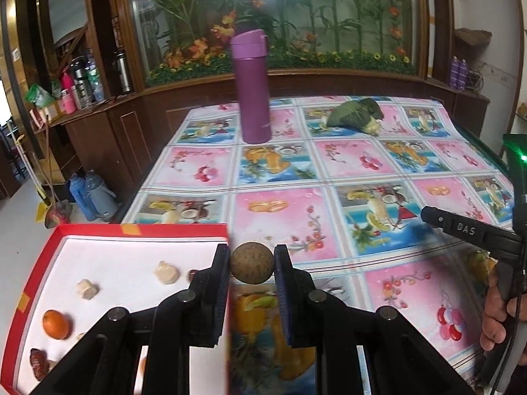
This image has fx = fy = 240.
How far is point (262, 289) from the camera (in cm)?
22.6
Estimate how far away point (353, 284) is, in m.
0.215
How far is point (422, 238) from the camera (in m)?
0.242
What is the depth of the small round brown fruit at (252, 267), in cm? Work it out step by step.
Actual size: about 2.1 cm
Opposite edges: (252, 241), (252, 284)
Size in the image = 284 - 241 = 43 px
Distance from the camera = focal length * actual size / size in the image = 240 * 2.1 / 43 = 11.7 cm
